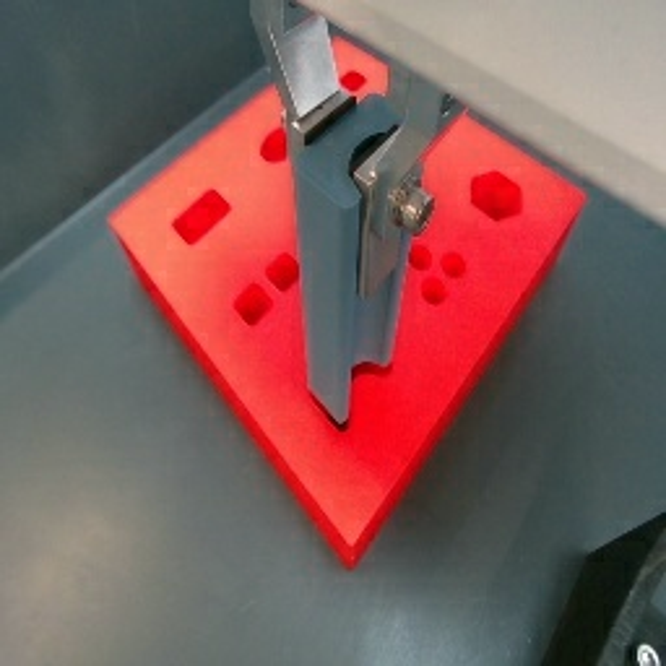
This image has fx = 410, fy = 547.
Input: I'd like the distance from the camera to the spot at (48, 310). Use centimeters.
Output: 30.4
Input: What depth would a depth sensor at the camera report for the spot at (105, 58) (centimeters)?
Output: 31.7
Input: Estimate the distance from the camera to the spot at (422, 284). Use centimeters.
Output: 23.9
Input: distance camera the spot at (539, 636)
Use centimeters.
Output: 20.3
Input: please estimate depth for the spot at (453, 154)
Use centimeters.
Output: 28.2
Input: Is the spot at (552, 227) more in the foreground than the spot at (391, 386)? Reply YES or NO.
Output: NO
